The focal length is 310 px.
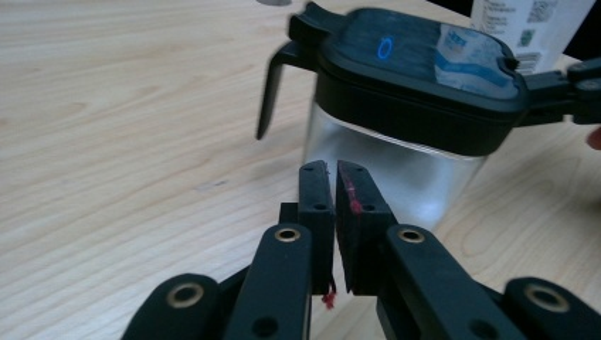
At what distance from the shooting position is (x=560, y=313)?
50 millimetres

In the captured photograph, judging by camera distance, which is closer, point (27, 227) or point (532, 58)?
point (27, 227)

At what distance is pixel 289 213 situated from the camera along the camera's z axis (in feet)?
0.29

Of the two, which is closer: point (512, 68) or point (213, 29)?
point (512, 68)

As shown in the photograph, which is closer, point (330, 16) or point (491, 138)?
point (491, 138)

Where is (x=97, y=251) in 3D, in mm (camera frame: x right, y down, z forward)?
(-92, 37, 138)

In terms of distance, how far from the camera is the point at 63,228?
14.4 centimetres

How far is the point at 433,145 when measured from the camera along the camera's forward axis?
107 millimetres

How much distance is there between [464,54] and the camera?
0.12 meters

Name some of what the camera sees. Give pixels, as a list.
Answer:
- glowing blue ring (386, 47)

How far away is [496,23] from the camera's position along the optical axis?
23.0cm

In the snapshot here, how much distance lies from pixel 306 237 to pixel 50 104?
0.748ft

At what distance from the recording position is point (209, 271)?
13.7 cm

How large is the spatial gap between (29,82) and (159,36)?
0.388 feet

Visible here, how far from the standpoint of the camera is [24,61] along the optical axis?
9.45 inches

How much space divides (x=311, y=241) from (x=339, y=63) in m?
0.06

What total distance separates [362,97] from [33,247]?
155 millimetres

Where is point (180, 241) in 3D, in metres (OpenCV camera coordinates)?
(-0.057, 0.034, 0.146)
